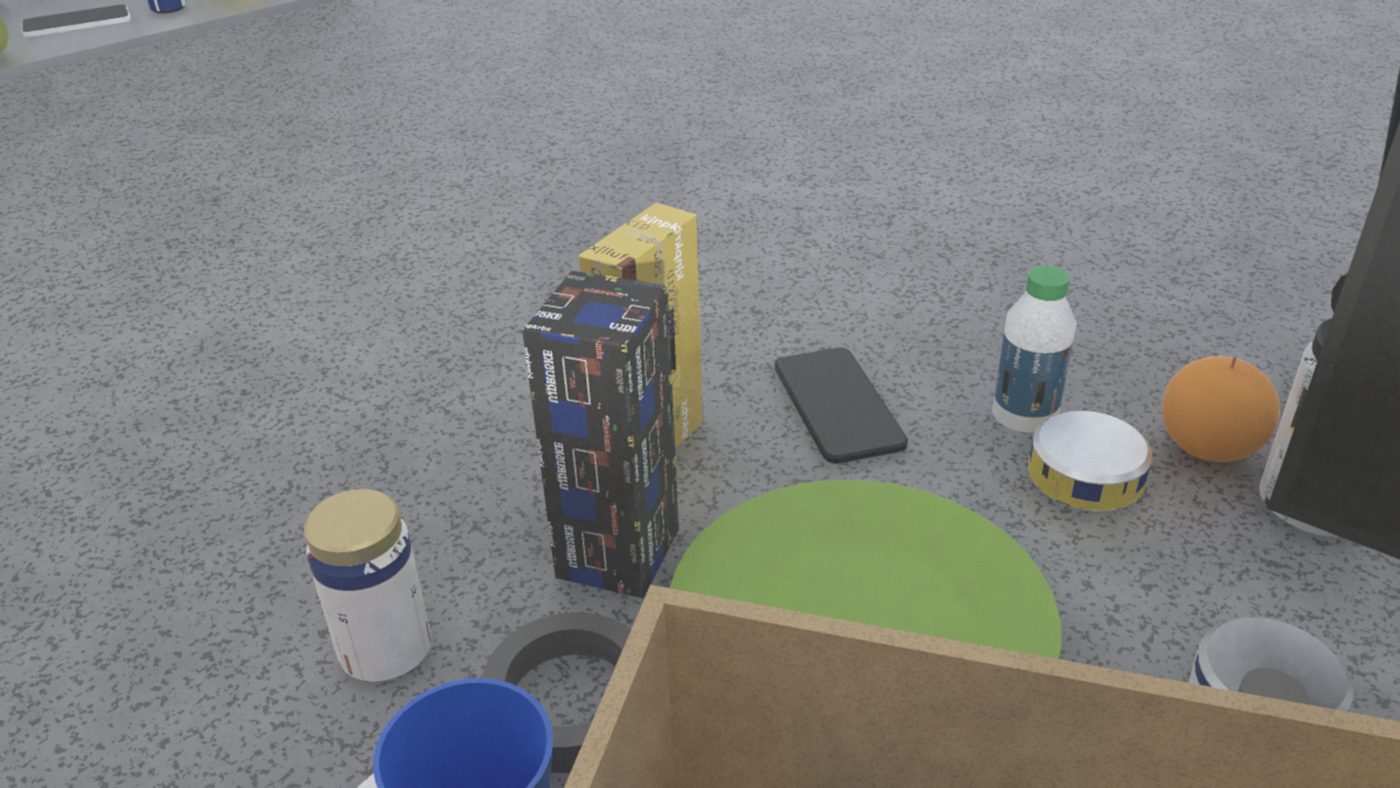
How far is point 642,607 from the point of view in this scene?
1.852 ft

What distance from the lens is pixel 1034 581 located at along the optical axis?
0.79 m

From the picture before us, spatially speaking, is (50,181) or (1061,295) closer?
(1061,295)

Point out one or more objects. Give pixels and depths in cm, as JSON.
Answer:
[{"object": "box", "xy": [605, 429], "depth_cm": 72.3}, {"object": "bottle", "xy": [1035, 352], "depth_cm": 89.6}]

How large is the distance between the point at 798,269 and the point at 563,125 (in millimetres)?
450

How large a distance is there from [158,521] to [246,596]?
0.394 feet

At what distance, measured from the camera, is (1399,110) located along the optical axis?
0.81 meters

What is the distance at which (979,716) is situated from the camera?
55.3 cm

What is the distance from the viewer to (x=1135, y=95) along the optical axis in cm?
148.9

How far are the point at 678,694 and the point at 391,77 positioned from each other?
122.4cm

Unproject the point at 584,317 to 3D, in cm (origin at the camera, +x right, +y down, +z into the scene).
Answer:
(-6.9, -4.6, 70.7)

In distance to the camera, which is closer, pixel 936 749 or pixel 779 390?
pixel 936 749

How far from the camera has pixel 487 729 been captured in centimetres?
63.9

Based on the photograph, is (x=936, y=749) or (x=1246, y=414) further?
(x=1246, y=414)

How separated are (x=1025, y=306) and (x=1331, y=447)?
0.855ft

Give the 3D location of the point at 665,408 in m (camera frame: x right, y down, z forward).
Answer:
(-0.023, 0.010, 0.776)

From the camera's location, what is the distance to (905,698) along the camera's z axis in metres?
0.56

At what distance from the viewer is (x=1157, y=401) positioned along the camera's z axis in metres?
0.97
